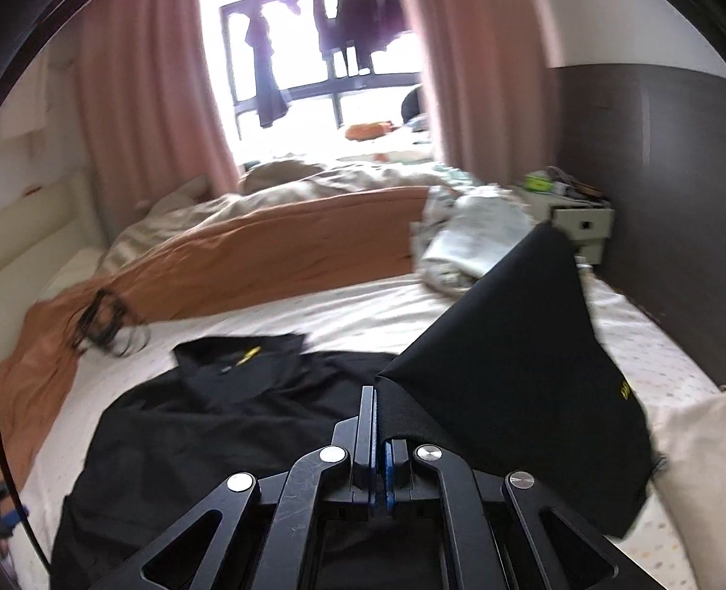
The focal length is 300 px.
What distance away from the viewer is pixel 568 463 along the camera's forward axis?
18.4 centimetres

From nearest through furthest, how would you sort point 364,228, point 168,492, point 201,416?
1. point 168,492
2. point 201,416
3. point 364,228

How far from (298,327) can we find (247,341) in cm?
9.2

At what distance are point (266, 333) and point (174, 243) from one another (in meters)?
0.41

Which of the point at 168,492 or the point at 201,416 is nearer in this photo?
the point at 168,492

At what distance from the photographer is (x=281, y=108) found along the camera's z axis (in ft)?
4.67

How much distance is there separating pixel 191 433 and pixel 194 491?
0.09 metres

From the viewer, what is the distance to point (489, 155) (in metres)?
1.22

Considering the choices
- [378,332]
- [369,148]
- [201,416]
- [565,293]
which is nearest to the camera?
[565,293]

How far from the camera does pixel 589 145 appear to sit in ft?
3.33

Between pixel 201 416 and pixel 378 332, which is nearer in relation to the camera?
pixel 201 416

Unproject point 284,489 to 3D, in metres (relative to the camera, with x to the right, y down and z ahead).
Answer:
(-0.020, 0.046, 0.059)

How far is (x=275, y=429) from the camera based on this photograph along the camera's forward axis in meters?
0.31

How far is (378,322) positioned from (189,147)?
126.9 cm

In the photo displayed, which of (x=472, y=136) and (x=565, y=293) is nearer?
(x=565, y=293)

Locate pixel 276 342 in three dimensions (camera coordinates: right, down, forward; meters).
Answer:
(-0.141, 0.076, 0.468)

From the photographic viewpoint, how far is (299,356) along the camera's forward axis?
1.341 ft

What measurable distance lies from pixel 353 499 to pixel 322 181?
0.76m

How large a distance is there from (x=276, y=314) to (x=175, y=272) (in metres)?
0.29

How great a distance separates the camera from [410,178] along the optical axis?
0.72 meters

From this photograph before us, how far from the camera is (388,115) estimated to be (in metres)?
1.89

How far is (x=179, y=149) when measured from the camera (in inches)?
42.77

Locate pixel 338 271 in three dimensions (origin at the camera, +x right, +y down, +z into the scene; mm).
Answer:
(-52, -50, 633)
